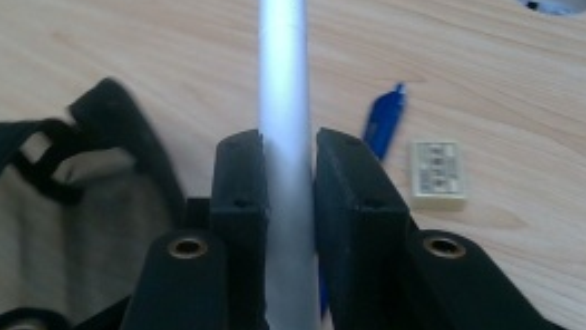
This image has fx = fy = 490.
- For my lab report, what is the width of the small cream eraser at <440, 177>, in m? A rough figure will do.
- Close to 0.02 m.
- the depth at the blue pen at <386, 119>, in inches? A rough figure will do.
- The depth is 10 in.
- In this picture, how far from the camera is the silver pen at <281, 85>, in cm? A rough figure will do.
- Approximately 11 cm.
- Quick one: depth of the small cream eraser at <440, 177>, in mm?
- It's about 217 mm away.
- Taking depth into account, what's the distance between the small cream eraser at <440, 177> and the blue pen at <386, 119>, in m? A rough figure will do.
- About 0.04 m apart.
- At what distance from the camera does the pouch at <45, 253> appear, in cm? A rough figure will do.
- It's about 24 cm away.
